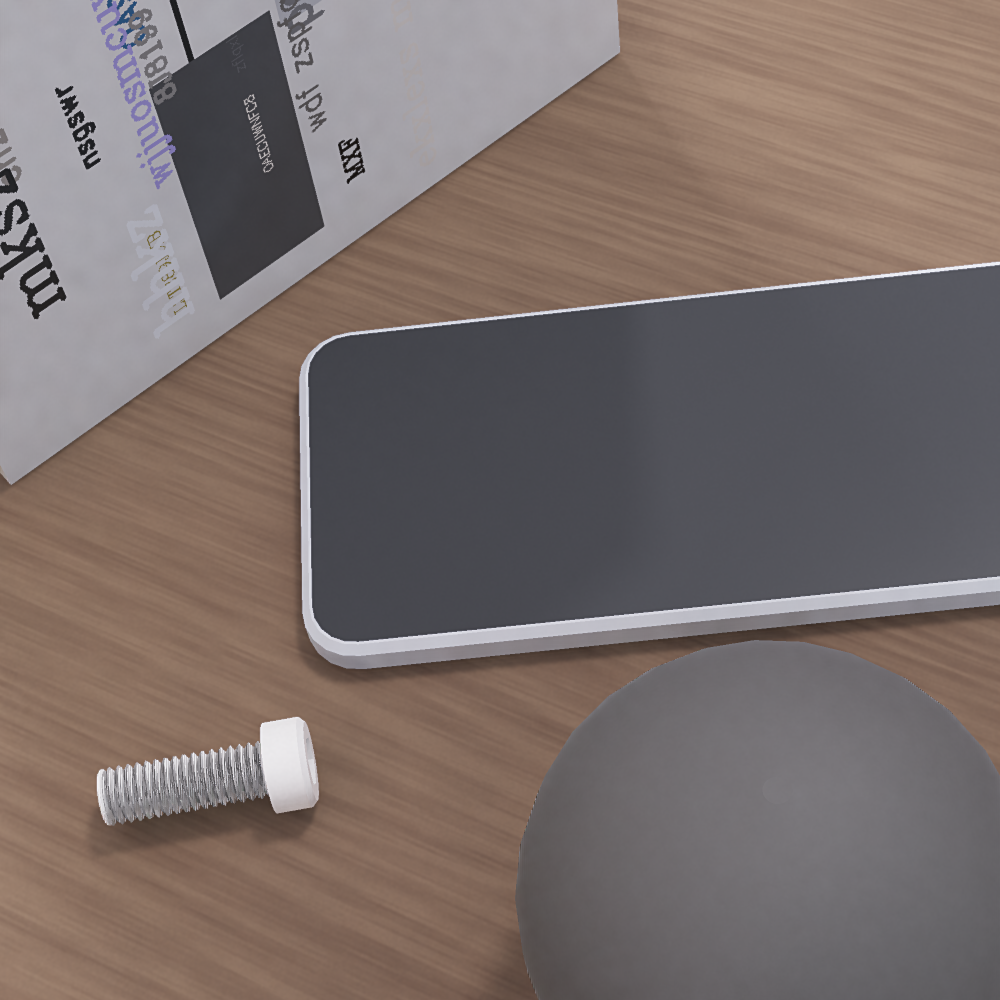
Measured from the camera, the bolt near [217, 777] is 34 centimeters away.
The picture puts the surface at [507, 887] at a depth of 34 centimeters.
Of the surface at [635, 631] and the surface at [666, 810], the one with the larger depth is the surface at [635, 631].
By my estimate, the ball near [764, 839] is 26 centimeters from the camera.
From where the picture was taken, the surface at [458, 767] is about 35 centimeters away.
